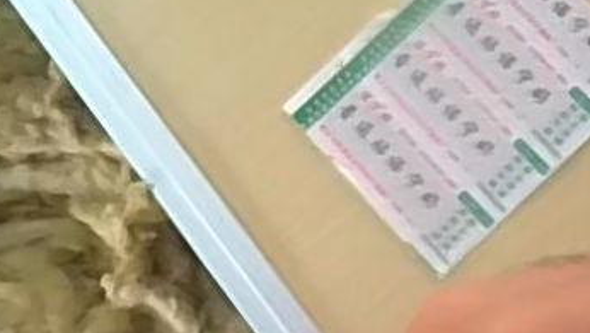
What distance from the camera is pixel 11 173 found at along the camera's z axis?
1.382 feet

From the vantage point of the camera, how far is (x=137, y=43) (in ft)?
1.232

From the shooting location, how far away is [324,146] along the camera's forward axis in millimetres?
366

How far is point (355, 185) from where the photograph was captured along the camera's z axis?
1.195 feet

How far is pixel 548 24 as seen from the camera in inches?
14.01

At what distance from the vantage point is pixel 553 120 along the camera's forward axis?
1.159 ft

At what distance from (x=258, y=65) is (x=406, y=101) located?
0.053 metres

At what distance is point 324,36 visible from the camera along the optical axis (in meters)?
0.369

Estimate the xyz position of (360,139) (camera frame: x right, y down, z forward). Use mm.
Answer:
(23, -10, 364)

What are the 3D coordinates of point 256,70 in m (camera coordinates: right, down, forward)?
(-0.013, -0.034, 0.369)

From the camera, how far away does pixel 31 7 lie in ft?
1.274

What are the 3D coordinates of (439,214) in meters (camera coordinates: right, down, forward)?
(0.049, 0.016, 0.359)

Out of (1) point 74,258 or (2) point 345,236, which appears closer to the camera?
(2) point 345,236

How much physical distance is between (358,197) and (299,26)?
0.063 m

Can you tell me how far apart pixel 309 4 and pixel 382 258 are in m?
0.092

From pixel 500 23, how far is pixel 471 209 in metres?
0.065

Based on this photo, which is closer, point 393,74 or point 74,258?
point 393,74

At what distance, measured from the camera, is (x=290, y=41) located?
1.210 feet

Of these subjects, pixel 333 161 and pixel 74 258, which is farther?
pixel 74 258

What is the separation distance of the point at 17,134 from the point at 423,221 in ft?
0.523

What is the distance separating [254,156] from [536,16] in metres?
0.109
